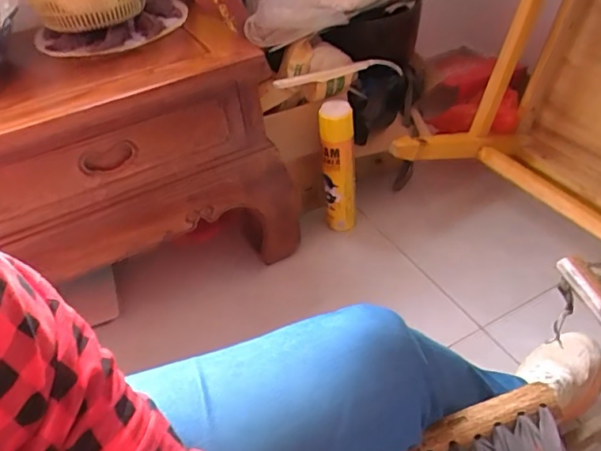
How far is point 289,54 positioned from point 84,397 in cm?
88.5

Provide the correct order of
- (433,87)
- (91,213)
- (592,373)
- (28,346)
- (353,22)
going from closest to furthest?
(28,346), (592,373), (91,213), (353,22), (433,87)

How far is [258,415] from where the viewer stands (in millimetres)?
361

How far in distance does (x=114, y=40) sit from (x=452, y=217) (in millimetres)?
767

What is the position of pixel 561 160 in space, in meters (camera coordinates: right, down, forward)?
(0.553, -0.138, 1.094)

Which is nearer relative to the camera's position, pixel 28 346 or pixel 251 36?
pixel 28 346

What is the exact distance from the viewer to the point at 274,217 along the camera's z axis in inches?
38.46

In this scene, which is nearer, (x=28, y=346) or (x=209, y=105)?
(x=28, y=346)

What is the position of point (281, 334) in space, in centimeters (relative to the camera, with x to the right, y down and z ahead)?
(-1.5, 8.6, 40.8)

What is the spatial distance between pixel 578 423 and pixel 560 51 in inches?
28.45

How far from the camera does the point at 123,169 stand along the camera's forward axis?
82.4 cm

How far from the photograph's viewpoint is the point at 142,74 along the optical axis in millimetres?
834

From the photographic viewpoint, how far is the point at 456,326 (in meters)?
0.926

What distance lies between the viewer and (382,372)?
38.9 cm

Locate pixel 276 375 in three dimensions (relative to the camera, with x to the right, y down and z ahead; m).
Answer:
(-0.018, 0.109, 0.376)

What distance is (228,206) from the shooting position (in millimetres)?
918

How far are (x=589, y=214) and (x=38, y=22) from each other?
1.100 meters

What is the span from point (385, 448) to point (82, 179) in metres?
0.627

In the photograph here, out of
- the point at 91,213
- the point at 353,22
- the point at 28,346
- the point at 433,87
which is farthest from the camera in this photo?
the point at 433,87

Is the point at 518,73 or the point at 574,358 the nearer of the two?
the point at 574,358

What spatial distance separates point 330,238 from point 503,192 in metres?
0.383

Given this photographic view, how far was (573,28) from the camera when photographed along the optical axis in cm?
100.1

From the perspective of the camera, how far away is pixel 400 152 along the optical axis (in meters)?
0.992
